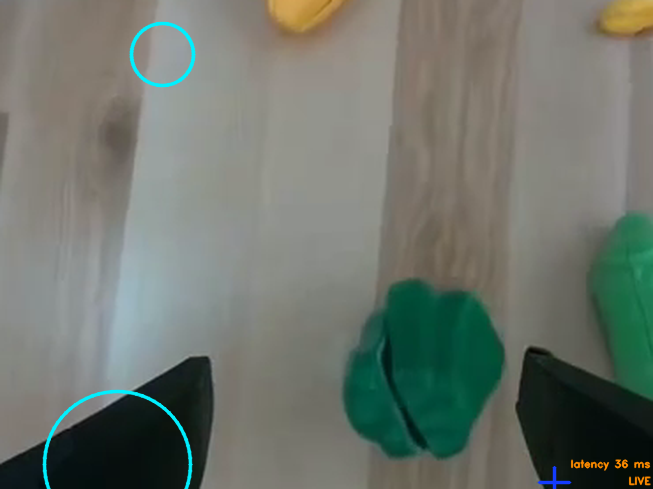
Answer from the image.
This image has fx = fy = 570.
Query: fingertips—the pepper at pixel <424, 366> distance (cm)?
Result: About 4.6 centimeters straight-line.
